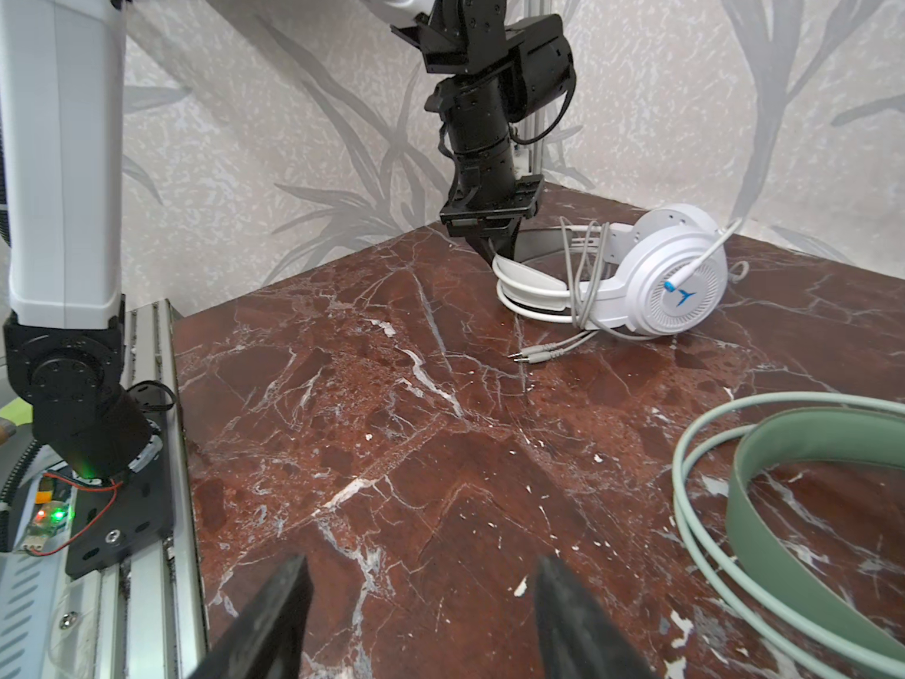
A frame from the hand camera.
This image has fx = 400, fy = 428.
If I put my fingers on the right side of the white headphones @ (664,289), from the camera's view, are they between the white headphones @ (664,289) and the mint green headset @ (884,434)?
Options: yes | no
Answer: yes
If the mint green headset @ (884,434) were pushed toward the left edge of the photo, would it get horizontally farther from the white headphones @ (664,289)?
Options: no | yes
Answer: no
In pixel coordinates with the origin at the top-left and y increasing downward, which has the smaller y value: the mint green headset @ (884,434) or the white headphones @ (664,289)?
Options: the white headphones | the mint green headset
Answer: the white headphones
